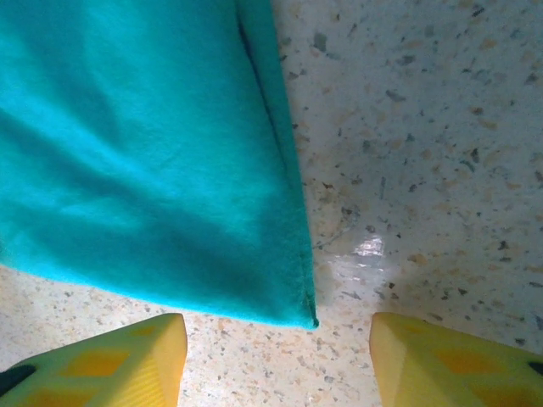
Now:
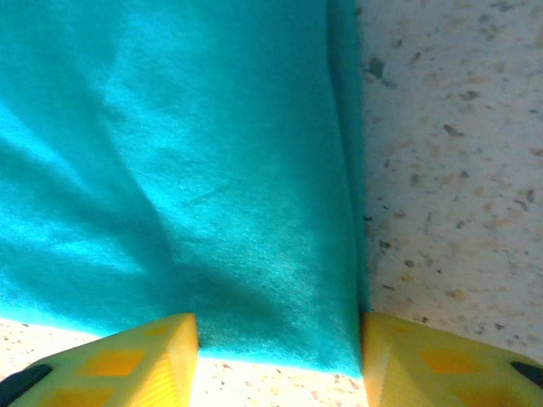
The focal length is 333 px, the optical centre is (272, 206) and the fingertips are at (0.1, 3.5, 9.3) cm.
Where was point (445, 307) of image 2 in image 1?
[409, 272]
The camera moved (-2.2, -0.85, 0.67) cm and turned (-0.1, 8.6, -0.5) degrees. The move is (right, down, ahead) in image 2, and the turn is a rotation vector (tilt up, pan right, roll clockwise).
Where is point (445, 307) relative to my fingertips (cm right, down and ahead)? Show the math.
Match in image 1: (409, 272)
Lens distortion: small
Without the rotation = (409, 272) rotated by (0.1, -8.6, 0.5) degrees = (353, 269)
Parallax in x = 353 − 445 = -92 px
Pixels from centre = 353 − 272 = 81 px
Depth = (focal length × move right − pixels from centre × move ahead) ÷ parallax = (333 × (-2.2) − 81 × 0.67) ÷ (-92) = (-732.6 − 54.27) ÷ (-92) = -786.87 ÷ (-92) = 8.6 cm
Right of the camera = (x − centre x) × depth ÷ focal length = (445 − 272) × 8.6 ÷ 333 = 4.5 cm
Down from the camera = (y − centre y) × depth ÷ focal length = (307 − 206) × 8.6 ÷ 333 = 2.6 cm
From the fingertips = (right, down, depth) − fingertips = (4.5, 2.6, 8.6) − (0.1, 3.5, 9.3) = (4.4, -0.9, -0.7) cm
Is that point where the fingertips would close? maybe
